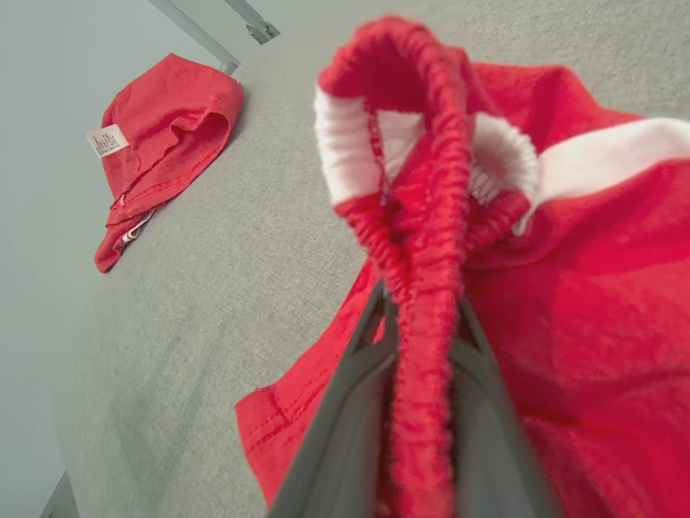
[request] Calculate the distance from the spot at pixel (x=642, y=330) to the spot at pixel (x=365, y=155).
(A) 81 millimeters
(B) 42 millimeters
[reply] A
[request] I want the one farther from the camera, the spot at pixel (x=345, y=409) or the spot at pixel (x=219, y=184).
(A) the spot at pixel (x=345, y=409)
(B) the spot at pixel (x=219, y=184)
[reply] B
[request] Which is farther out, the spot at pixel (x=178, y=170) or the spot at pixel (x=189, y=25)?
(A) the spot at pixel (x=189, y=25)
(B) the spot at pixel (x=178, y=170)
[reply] A
